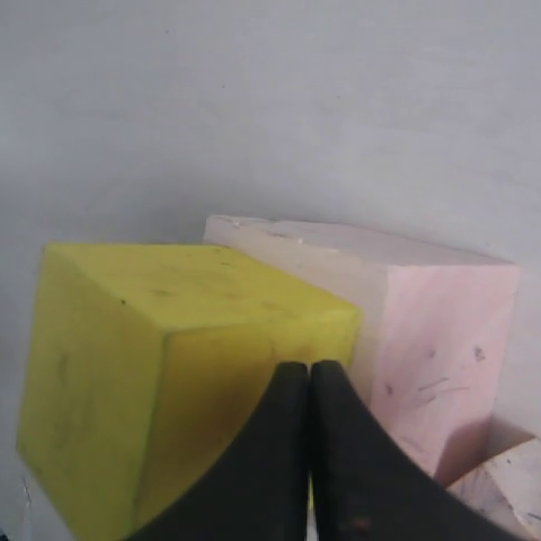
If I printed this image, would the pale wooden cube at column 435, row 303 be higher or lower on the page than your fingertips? higher
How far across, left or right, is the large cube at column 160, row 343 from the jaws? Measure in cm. left: 2.9
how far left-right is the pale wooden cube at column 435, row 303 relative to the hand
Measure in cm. right: 3.7
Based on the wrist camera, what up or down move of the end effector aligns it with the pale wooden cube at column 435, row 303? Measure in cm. up: 0.3
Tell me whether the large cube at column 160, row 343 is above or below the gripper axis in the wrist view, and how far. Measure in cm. up: 1.9
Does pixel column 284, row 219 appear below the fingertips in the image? no
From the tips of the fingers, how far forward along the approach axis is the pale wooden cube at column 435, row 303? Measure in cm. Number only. 4.2
